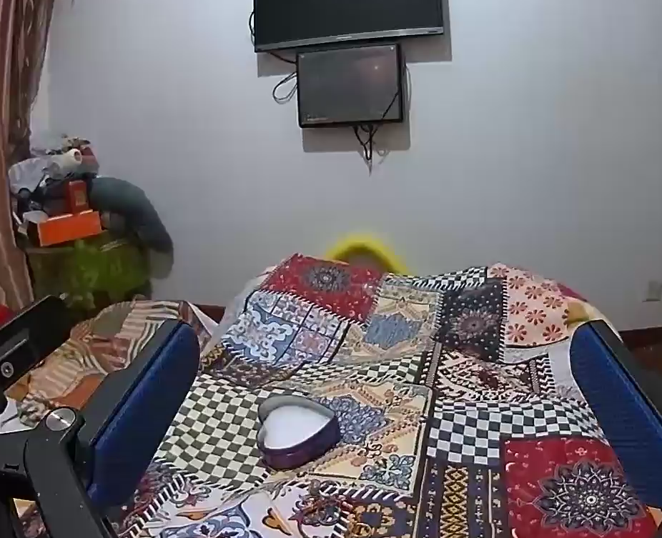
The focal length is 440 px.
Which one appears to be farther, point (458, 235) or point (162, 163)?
point (162, 163)

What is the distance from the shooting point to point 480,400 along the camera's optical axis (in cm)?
57.7

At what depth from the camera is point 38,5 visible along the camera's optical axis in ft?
5.415

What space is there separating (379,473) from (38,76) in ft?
8.180

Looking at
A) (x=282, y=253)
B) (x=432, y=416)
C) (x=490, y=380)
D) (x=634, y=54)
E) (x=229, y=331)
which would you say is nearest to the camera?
(x=432, y=416)

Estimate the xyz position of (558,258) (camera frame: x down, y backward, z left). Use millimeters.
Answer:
(-20, -1552, -875)

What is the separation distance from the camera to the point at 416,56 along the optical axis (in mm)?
1451

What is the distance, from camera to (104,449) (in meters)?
0.075

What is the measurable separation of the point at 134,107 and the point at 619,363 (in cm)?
214.0

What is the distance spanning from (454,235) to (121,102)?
163.4 cm

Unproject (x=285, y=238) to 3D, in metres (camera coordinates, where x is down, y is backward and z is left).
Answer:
(-0.122, -1.820, 0.188)

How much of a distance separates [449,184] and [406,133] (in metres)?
0.248

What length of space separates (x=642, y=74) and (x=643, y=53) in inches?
3.41

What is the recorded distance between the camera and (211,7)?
159.2 cm

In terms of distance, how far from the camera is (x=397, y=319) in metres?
0.928

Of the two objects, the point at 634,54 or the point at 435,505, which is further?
the point at 634,54

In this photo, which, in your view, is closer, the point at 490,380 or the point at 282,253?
the point at 490,380

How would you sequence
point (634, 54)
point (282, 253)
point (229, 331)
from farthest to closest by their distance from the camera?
point (282, 253) → point (634, 54) → point (229, 331)

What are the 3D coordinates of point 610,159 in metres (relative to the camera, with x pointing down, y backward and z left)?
(-0.382, -1.376, -1.040)

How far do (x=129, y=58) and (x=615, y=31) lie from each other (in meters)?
2.113

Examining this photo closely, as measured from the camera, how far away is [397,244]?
1.701 meters

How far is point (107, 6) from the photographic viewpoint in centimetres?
172.2

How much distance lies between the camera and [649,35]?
1169mm
